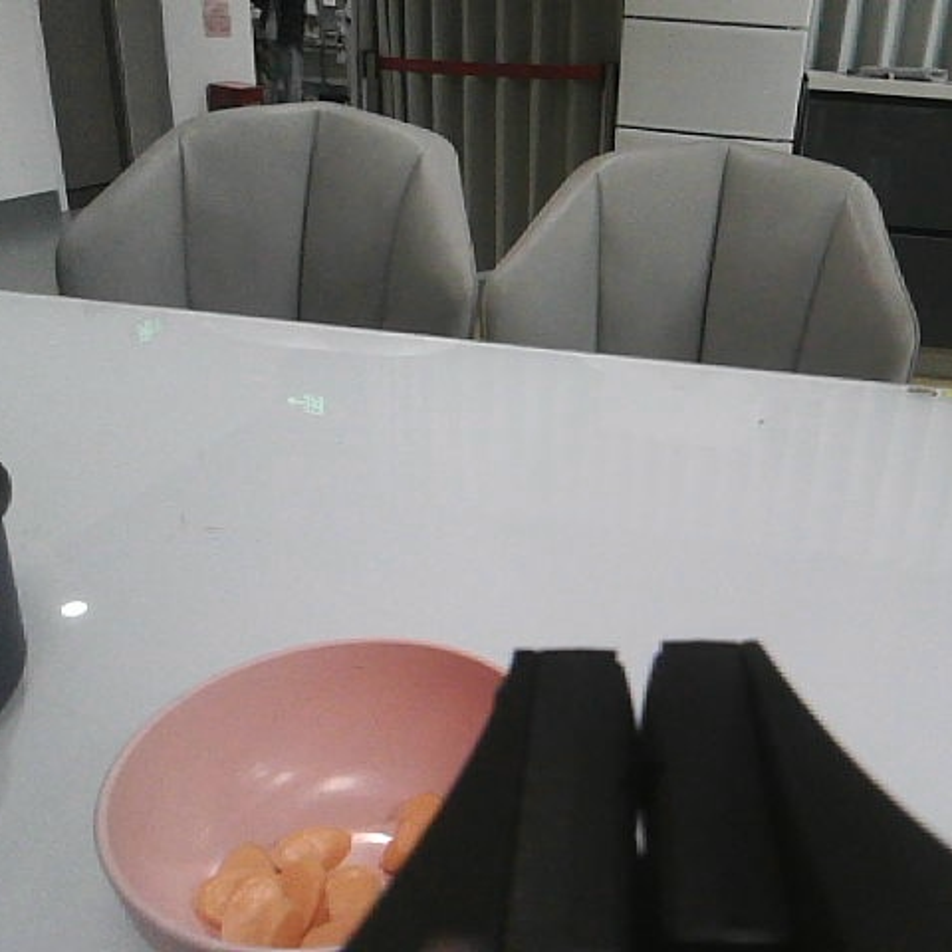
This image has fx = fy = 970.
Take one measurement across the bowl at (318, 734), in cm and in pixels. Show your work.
Real span ≈ 13.7 cm
Opposite edges: (118, 893), (460, 653)
Apparent span = sqrt((460 - 118)^2 + (893 - 653)^2) = 418 px
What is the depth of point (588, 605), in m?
0.50
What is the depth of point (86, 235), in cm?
111.8
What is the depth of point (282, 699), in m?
0.35
